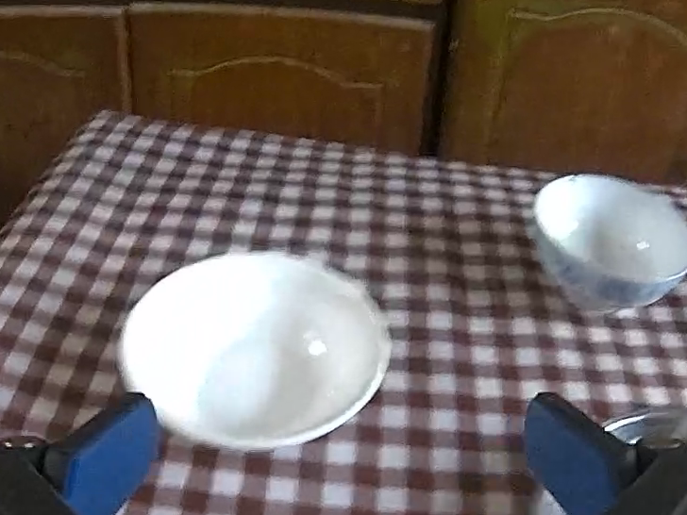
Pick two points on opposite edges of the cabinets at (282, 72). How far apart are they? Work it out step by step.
Real size ≈ 36.8 cm
Edges: (128, 56), (431, 88)
Size in the image = √((431 - 128)² + (88 - 56)²) = 305 px
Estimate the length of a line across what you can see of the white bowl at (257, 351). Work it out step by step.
Real size ≈ 15.4 cm
Edges: (118, 358), (390, 345)
Size in the image = √((390 - 118)² + (358 - 345)²) = 272 px
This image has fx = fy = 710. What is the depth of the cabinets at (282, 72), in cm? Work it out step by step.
Distance = focal length × real size / size in the image = 710 × 36.8 / 305 = 85.7 cm
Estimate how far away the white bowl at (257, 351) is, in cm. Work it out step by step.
Distance = focal length × real size / size in the image = 710 × 15.4 / 272 = 40.2 cm
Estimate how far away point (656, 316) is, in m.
0.511
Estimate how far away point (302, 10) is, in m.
0.767
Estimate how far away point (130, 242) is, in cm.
54.0
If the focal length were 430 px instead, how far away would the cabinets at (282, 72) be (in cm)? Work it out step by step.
Distance = focal length × real size / size in the image = 430 × 36.8 / 305 = 51.9 cm
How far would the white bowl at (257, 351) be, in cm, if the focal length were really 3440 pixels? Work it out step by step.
Distance = focal length × real size / size in the image = 3440 × 15.4 / 272 = 194.8 cm
